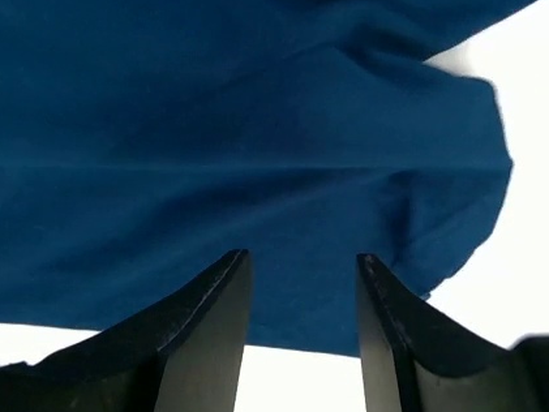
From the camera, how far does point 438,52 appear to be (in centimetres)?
20.1

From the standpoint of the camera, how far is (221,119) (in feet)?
0.60

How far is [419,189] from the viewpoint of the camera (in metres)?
0.23

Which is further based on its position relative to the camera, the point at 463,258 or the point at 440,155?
the point at 463,258

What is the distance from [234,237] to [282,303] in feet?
0.14

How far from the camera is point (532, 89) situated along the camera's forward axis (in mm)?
229

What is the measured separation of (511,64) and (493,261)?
111 millimetres

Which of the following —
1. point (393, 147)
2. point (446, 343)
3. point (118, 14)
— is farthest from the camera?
point (393, 147)

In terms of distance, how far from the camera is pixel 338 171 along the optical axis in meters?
0.21

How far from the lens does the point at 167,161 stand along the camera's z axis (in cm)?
18.3

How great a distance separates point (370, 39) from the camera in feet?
0.62

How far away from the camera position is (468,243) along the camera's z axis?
0.25 meters

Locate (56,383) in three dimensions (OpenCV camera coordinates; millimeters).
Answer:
(-18, 15, 45)

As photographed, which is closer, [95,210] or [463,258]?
[95,210]

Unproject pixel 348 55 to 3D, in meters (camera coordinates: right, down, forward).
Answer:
(0.028, -0.056, 0.189)

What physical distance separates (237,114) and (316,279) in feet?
0.29

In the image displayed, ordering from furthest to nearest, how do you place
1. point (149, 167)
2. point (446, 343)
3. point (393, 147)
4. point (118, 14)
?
1. point (393, 147)
2. point (149, 167)
3. point (118, 14)
4. point (446, 343)

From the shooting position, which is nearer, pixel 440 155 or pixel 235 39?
pixel 235 39

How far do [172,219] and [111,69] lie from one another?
6.0 cm

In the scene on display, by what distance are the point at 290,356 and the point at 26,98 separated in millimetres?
164

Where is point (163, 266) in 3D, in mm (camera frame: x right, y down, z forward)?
(-43, 24, 202)

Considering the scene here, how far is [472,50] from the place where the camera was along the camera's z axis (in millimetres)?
208

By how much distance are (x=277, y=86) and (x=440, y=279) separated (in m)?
0.14
